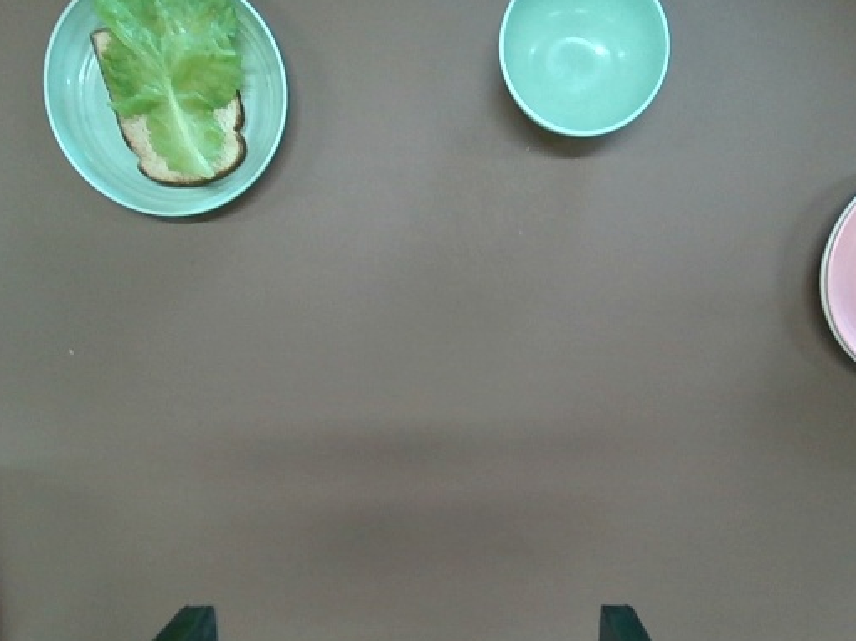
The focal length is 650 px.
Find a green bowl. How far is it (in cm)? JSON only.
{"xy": [585, 29], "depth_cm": 54.2}
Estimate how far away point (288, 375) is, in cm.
59.1
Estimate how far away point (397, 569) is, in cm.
61.7
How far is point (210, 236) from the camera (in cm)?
57.3
